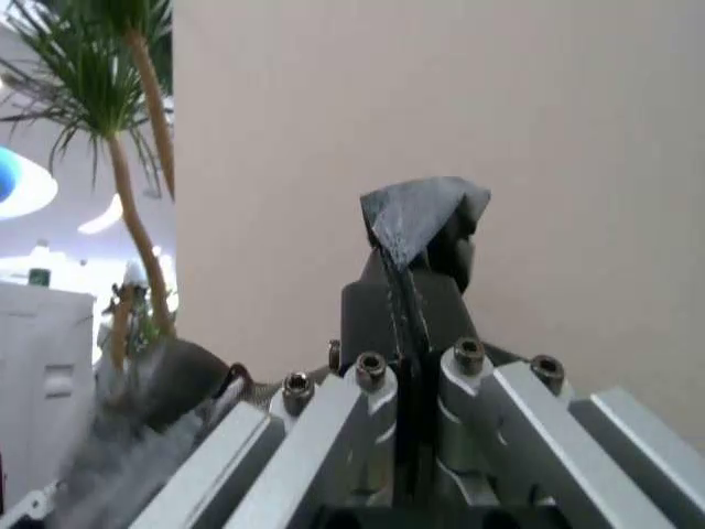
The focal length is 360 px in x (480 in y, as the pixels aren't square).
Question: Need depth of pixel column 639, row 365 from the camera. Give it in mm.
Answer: 412 mm

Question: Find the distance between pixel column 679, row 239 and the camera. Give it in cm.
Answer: 40.8 cm

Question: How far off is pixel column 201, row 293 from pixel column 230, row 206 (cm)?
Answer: 15.2 cm

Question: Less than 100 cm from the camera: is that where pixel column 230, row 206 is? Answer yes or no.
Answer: yes

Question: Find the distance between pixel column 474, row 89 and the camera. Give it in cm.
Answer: 53.9 cm

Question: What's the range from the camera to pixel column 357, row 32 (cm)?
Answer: 64.5 cm

